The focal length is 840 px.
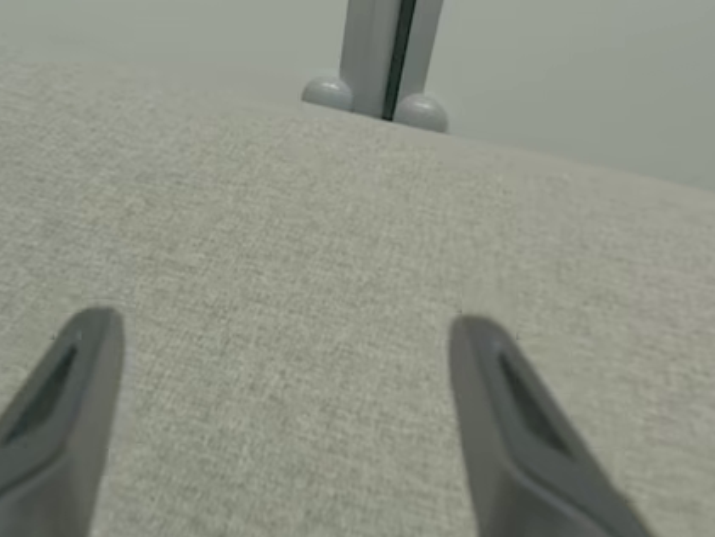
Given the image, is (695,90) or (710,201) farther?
(695,90)

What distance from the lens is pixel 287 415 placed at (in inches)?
7.23

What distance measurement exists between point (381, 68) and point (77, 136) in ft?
1.21

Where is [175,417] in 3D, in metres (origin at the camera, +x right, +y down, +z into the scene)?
(-0.040, 0.032, 0.178)

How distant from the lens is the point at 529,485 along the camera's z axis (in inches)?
3.18

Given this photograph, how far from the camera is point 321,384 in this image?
7.61 inches

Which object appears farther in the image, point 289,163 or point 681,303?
point 289,163

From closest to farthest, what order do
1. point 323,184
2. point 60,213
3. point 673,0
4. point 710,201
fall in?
point 60,213 < point 323,184 < point 710,201 < point 673,0

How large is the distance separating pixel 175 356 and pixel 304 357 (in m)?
0.03

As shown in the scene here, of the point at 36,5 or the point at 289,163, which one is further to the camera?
the point at 36,5

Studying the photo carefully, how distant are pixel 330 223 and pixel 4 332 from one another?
0.331 feet

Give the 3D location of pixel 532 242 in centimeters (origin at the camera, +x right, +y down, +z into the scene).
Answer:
(5.4, -0.8, 26.1)

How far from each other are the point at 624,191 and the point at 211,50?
1.346ft

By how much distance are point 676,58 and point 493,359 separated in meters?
0.51

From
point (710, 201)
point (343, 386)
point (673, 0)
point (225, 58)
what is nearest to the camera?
point (343, 386)

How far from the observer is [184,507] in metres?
0.16

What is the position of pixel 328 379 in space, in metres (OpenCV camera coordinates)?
(-0.007, 0.026, 0.195)

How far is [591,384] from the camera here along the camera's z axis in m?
0.21

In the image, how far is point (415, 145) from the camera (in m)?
0.31

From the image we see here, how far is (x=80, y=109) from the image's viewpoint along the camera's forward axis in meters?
0.30

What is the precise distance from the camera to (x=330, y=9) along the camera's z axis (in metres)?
0.59

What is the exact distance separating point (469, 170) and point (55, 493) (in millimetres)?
235

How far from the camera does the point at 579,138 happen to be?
1.971ft
